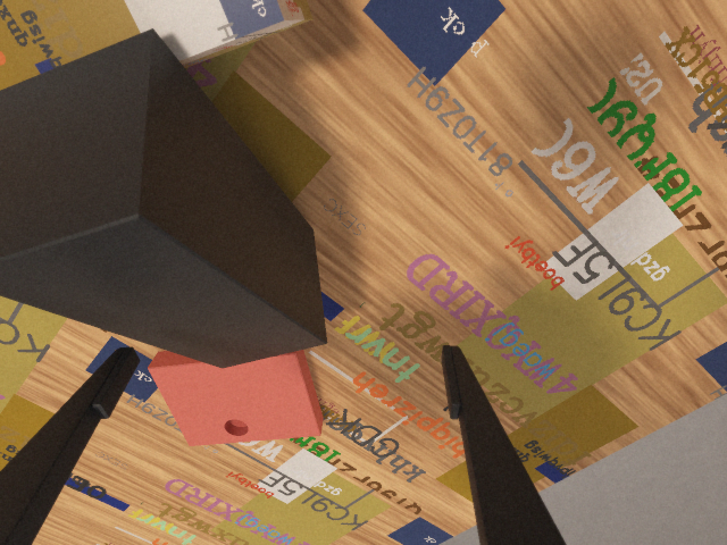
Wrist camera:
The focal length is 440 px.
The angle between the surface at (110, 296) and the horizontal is 36 degrees.
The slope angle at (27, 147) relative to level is 54 degrees.
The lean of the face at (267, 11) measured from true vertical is 90 degrees.
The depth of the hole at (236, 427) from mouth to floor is 0.006 meters.
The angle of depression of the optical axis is 60 degrees.
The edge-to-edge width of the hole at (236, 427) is 0.012 meters.
